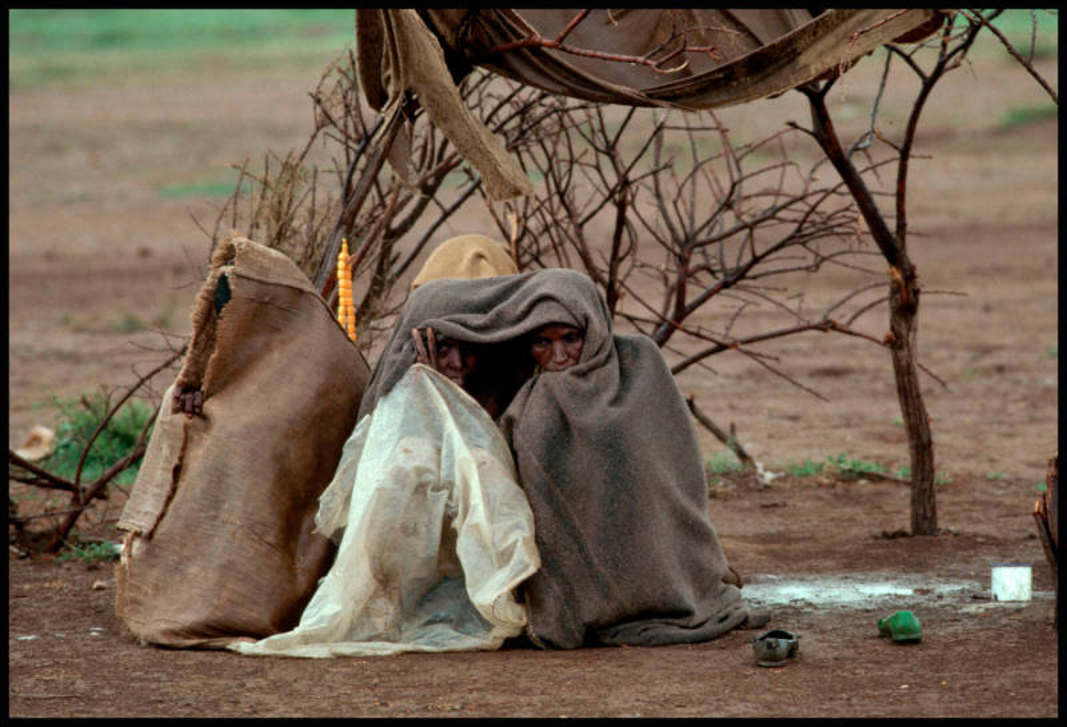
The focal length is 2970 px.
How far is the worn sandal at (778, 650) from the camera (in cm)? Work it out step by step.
Edges: (752, 647), (798, 647)
Real span: about 13.5 cm
Span in the image = 798 - 752 = 46 px
Distance = focal length * real span / span in the image = 2970 * 13.5 / 46 = 871.6 cm
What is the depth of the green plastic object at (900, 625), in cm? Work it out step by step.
Edges: (877, 627), (922, 627)
Real span: about 13.9 cm
Span in the image = 922 - 877 = 45 px
Distance = focal length * real span / span in the image = 2970 * 13.9 / 45 = 917.4 cm
